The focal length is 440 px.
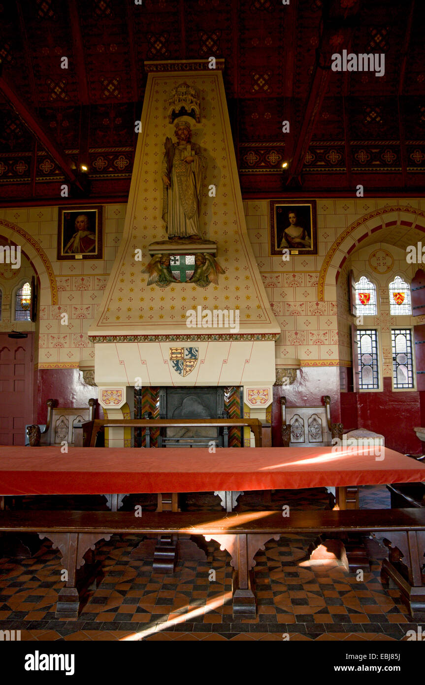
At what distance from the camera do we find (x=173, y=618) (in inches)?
123

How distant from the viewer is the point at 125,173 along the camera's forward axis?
8953 mm

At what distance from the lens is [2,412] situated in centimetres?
1006

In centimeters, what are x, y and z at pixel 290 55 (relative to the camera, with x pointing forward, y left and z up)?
(872, -154, 564)

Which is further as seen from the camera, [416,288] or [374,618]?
[416,288]

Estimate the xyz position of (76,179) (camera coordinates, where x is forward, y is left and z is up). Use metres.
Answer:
(8.34, 2.57, 3.06)

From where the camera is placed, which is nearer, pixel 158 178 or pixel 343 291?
pixel 158 178

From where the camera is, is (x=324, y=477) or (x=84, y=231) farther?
(x=84, y=231)

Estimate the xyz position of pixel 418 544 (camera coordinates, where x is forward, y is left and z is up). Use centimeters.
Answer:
(323, -150, -147)

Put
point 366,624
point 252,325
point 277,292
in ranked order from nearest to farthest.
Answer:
1. point 366,624
2. point 252,325
3. point 277,292

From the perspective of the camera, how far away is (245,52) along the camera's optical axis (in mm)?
8852

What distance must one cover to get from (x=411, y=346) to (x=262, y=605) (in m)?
8.15

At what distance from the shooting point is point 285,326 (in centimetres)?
858

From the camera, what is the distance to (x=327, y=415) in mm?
8195

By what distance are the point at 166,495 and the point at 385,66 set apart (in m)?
9.30

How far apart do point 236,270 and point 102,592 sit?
5.53 metres

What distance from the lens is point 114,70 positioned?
354 inches

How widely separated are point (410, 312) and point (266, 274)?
384 cm

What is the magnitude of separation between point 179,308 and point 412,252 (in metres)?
5.54

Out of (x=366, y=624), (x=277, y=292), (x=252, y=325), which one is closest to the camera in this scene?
(x=366, y=624)

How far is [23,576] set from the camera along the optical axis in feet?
12.8

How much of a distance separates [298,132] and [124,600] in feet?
22.0
